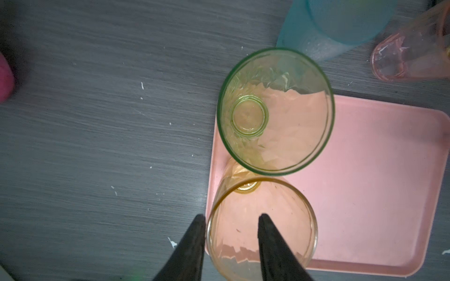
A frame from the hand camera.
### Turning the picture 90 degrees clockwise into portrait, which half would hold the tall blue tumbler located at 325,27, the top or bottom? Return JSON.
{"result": "bottom"}

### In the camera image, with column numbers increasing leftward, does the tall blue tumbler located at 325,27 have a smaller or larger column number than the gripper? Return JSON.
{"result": "smaller"}

